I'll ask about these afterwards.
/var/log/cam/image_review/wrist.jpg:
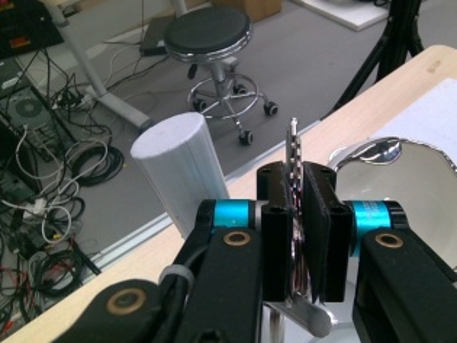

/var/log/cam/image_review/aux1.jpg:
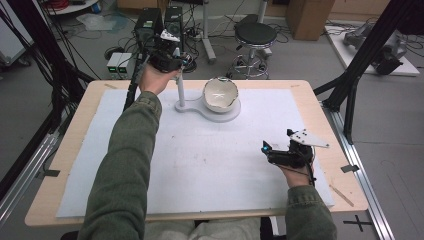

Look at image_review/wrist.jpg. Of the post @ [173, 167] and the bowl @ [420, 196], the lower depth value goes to the post.
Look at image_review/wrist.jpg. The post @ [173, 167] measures 18 millimetres across.
